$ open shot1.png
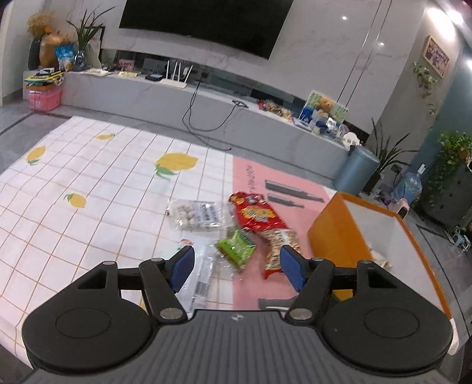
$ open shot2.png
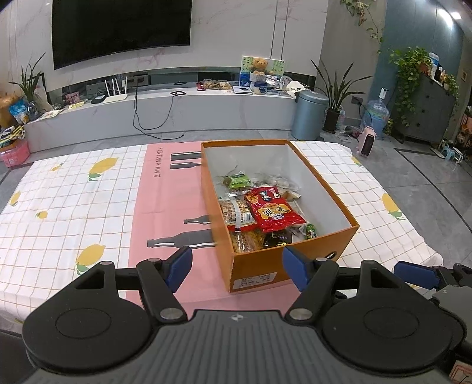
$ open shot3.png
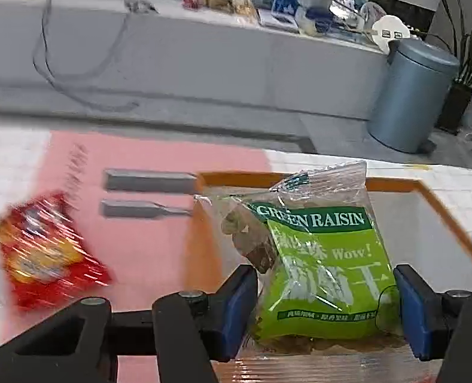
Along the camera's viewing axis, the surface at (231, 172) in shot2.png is 21.3 inches out.
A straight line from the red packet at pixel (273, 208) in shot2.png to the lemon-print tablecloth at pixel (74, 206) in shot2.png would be 18.8 inches long.
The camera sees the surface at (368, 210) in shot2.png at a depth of 20.5 inches.
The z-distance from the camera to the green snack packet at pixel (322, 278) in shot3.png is 4.9 inches.
